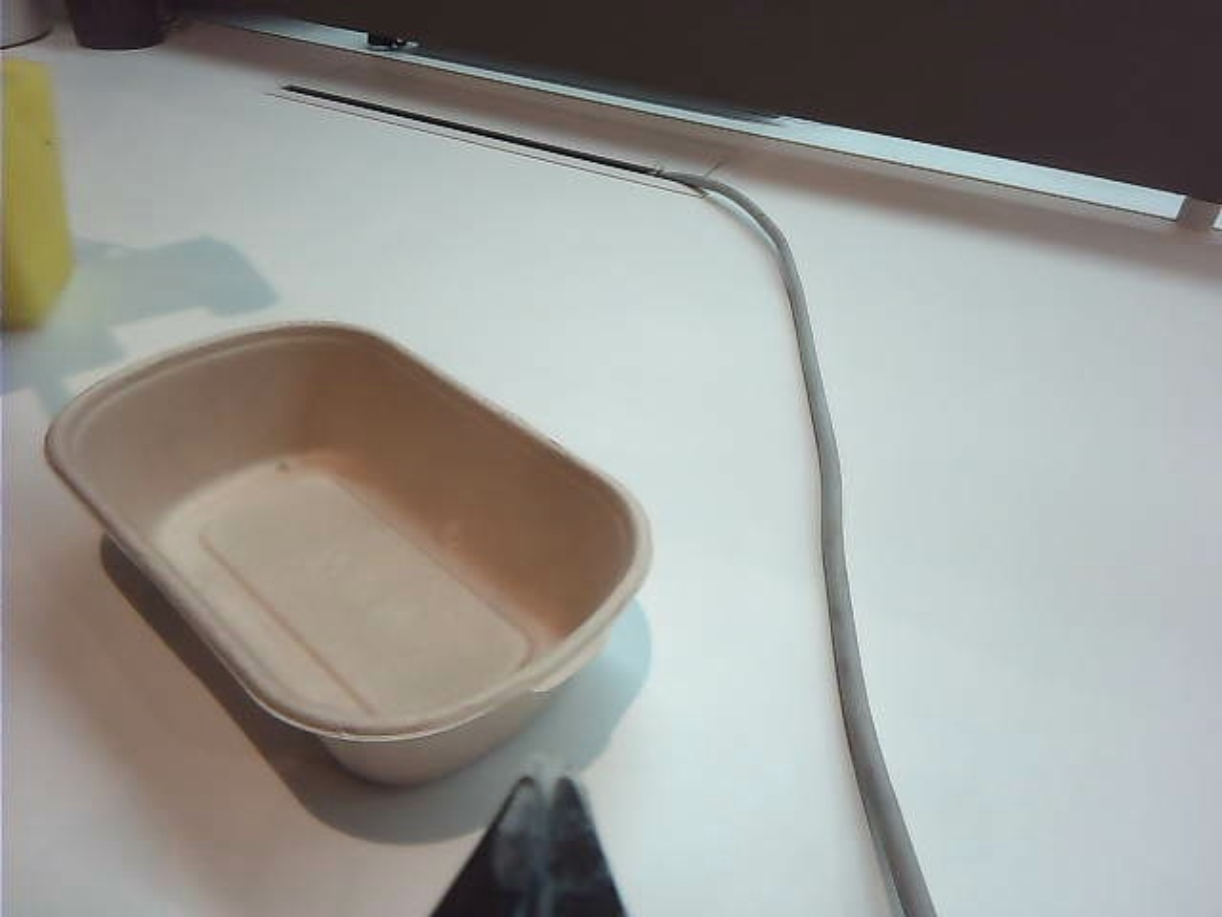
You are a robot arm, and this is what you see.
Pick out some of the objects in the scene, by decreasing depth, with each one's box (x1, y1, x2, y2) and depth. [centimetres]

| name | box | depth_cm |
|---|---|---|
| yellow sponge | [0, 57, 73, 329] | 39.1 |
| brown cardboard bowl | [46, 323, 649, 783] | 29.6 |
| gray cable | [655, 170, 936, 917] | 23.4 |

